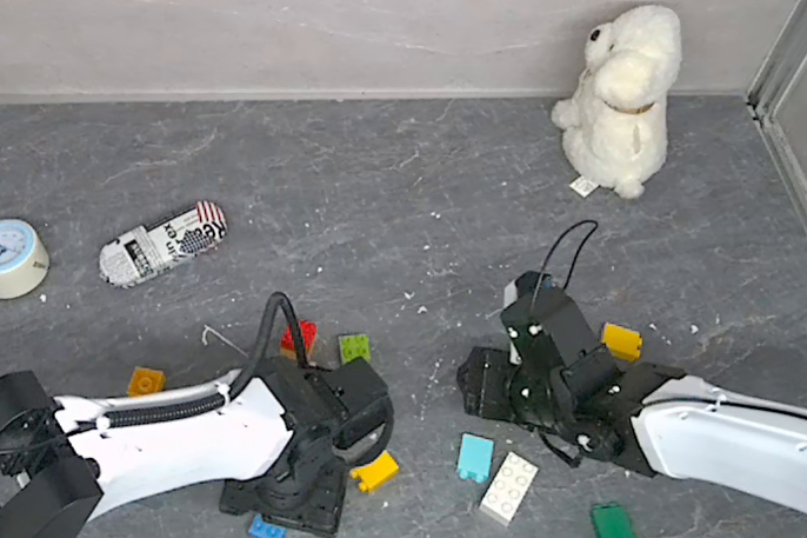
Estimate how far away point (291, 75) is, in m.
1.238
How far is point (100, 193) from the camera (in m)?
1.130
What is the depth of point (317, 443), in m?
0.632
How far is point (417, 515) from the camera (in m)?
0.863
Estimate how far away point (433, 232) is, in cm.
108.5
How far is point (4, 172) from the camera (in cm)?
115.6
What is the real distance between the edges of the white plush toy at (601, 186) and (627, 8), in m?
0.226
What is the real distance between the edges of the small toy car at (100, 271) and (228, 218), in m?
0.165
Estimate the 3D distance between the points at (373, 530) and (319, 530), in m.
0.100
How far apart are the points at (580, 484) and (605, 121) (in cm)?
43.8
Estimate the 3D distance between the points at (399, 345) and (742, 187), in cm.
52.8
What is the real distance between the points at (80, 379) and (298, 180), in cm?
37.5
